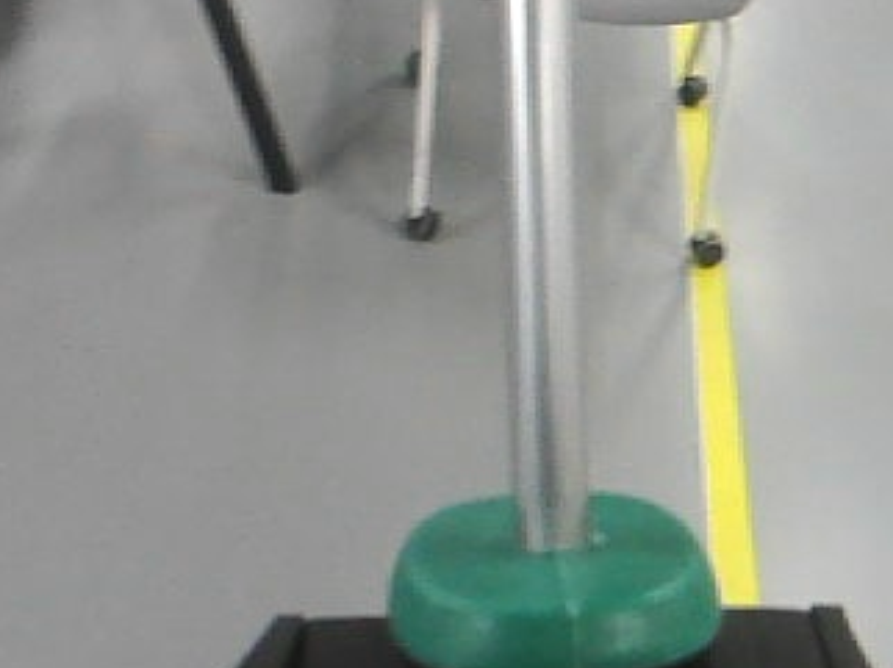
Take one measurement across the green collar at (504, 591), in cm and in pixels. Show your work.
Real size ≈ 2.5 cm
Opposite edges: (388, 595), (713, 586)
Size in the image = √((713 - 388)² + (595 - 586)²) = 325 px
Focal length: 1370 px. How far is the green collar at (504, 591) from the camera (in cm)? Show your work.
Depth = focal length · real size / size in the image = 1370 · 2.5 / 325 = 10.5 cm
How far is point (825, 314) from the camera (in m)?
2.052
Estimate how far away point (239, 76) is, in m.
1.990
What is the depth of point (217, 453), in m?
1.685
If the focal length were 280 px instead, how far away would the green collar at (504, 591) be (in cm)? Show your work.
Depth = focal length · real size / size in the image = 280 · 2.5 / 325 = 2.2 cm
